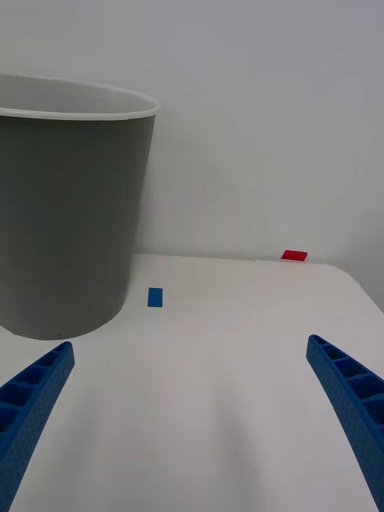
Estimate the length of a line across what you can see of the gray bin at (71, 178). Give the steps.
Real span ~ 28.3 cm
Edge pixels: (55, 338), (80, 83)
Apparent span = sqrt((80 - 55)**2 + (338 - 83)**2) = 256 px
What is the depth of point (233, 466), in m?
0.252
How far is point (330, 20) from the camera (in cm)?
35.4
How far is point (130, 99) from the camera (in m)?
0.337
